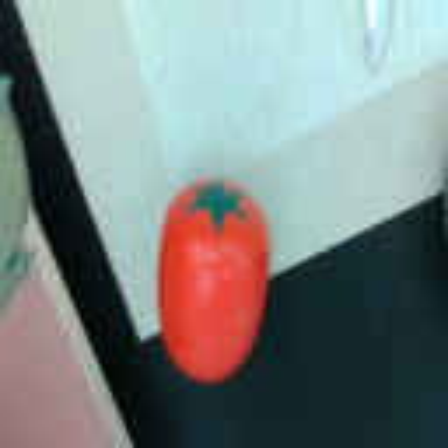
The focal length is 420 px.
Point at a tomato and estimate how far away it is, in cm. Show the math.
Pixel: (215, 260)
Edges: (159, 280), (267, 280)
Span in the image = 267 − 159 = 108 px
Real span ≈ 4.4 cm
Distance = focal length × real span ÷ span in the image = 420 × 4.4 ÷ 108 = 17.1 cm
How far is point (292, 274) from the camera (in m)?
0.209
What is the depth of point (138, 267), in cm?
20.7
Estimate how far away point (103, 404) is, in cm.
21.3
